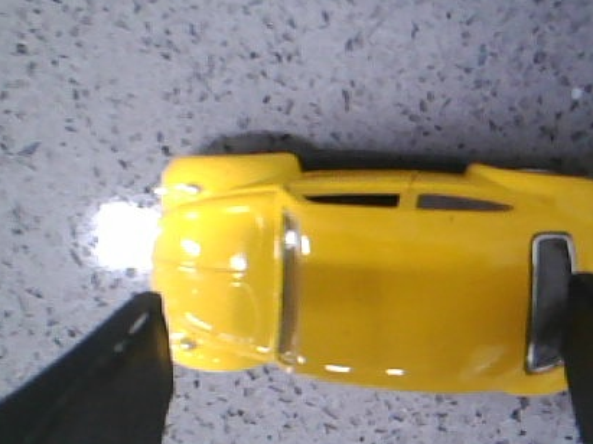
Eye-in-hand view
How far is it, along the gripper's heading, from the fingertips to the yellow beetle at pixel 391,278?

approx. 0.018 metres

